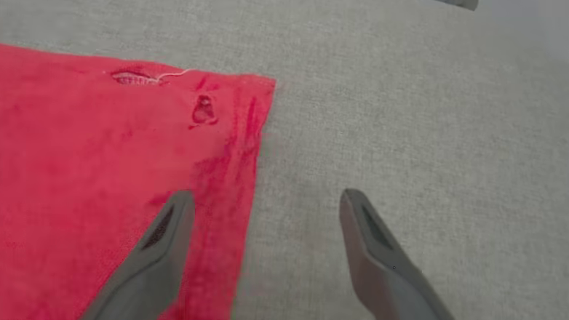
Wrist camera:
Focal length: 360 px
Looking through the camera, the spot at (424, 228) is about 170 mm away.
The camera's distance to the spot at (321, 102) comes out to 191 mm.
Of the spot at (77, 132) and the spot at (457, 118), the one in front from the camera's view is the spot at (77, 132).
